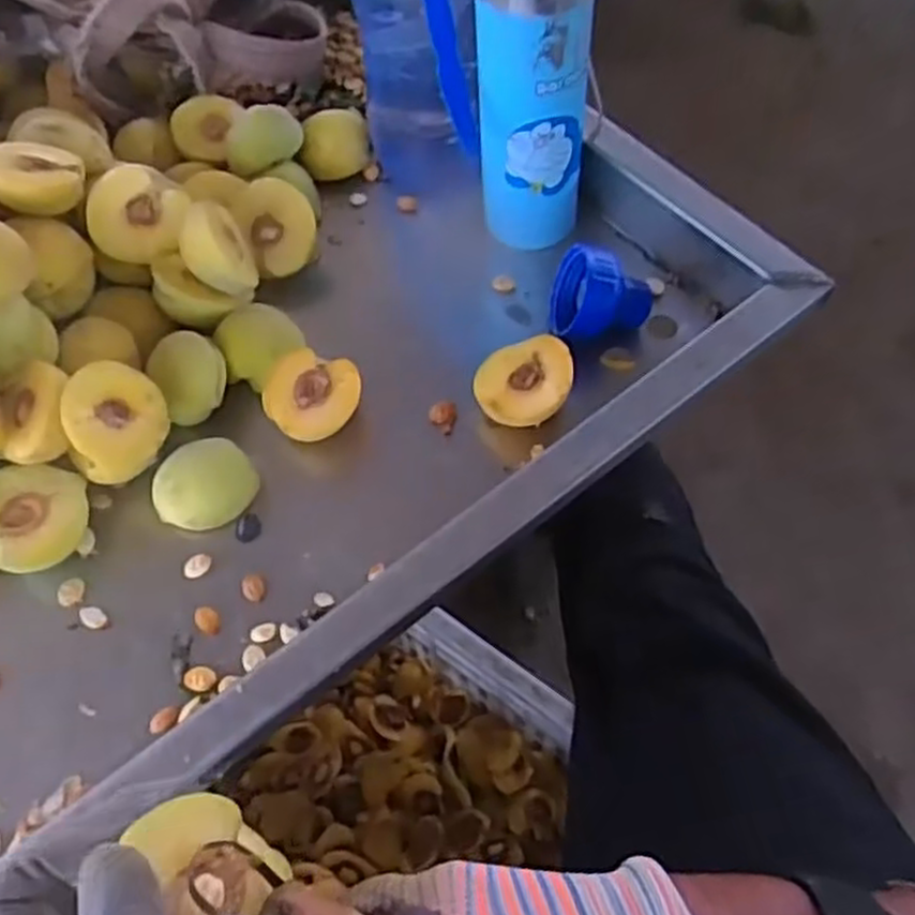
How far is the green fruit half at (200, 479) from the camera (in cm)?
49.8
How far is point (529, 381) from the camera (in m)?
0.503
